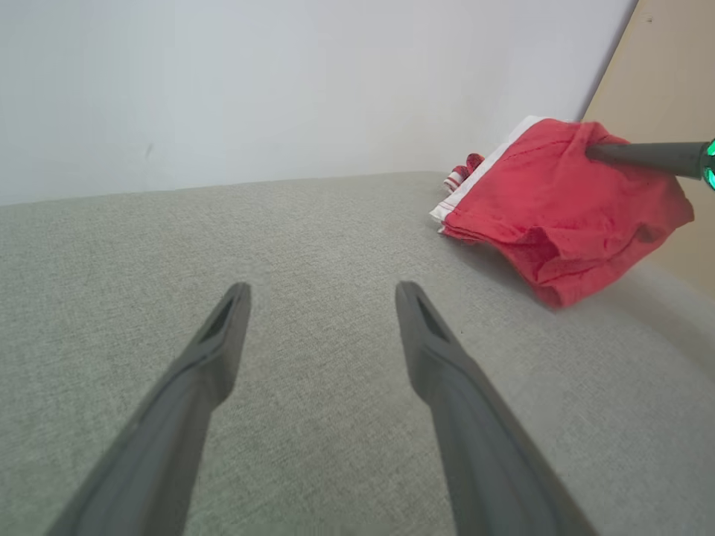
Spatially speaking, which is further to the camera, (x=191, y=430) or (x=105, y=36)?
(x=105, y=36)

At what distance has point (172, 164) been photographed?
46.4 cm

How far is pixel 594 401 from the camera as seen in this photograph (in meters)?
0.22

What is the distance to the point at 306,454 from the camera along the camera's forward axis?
5.33 inches

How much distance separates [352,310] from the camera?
0.22 metres

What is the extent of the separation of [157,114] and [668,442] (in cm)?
55.8

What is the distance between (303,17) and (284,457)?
554 mm

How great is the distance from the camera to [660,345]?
29.6 centimetres

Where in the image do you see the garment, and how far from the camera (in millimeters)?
(556, 202), 303 millimeters

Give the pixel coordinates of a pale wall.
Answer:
(213, 90)

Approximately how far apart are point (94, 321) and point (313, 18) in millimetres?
514

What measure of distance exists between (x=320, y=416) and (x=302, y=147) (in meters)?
0.52

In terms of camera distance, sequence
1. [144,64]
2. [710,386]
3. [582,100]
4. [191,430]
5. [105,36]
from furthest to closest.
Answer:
[582,100]
[144,64]
[105,36]
[710,386]
[191,430]

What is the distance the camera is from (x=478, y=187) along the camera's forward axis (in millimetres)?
342

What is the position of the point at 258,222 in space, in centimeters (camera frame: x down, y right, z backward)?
(-3.8, -8.1, -28.9)

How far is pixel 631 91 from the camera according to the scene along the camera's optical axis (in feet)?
3.35

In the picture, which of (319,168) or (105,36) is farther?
(319,168)

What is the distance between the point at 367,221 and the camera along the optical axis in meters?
0.34

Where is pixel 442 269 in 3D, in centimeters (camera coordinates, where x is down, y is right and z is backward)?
(0.2, 6.7, -28.9)
